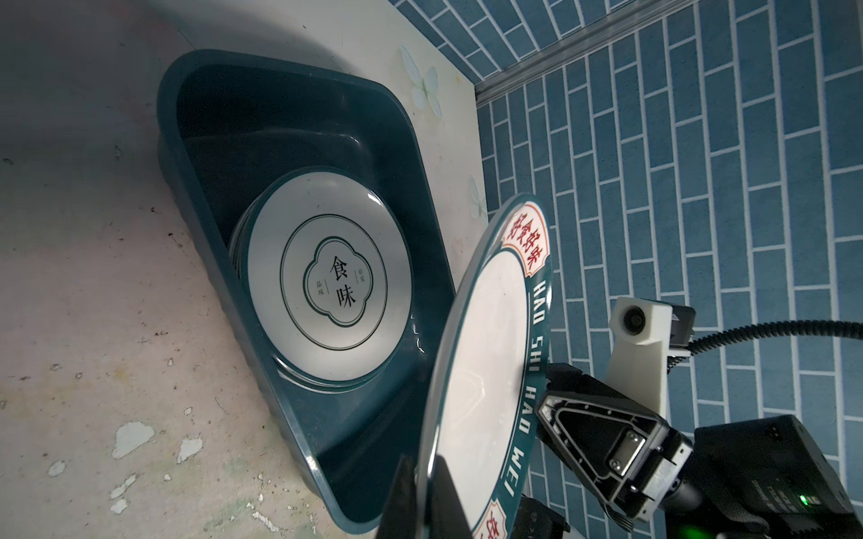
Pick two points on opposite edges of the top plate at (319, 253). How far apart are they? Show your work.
Actual size ≈ 17.7 cm
Opposite edges: (285, 175), (373, 373)
Apparent size = √((373 − 285)² + (373 − 175)²) = 217 px
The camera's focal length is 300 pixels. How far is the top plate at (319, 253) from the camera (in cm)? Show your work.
Depth = focal length × actual size ÷ apparent size = 300 × 17.7 ÷ 217 = 24.5 cm
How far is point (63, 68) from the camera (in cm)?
18.3
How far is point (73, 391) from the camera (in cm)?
17.8
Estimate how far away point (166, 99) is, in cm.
16.3
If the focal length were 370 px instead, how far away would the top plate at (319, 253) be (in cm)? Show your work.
Depth = focal length × actual size ÷ apparent size = 370 × 17.7 ÷ 217 = 30.2 cm
